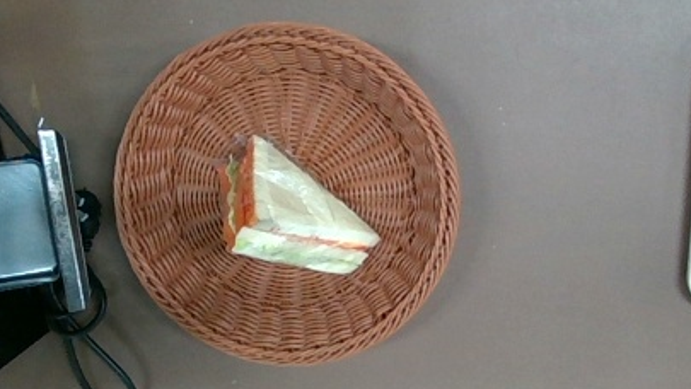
> If someone claimed the sandwich is larger than the round reddish-brown wicker basket at (313,89), would they be in error?
A) yes
B) no
A) yes
> Which item needs a wide doorway for the arm to carry it through, the sandwich or the round reddish-brown wicker basket at (313,89)?
A) the sandwich
B) the round reddish-brown wicker basket
B) the round reddish-brown wicker basket
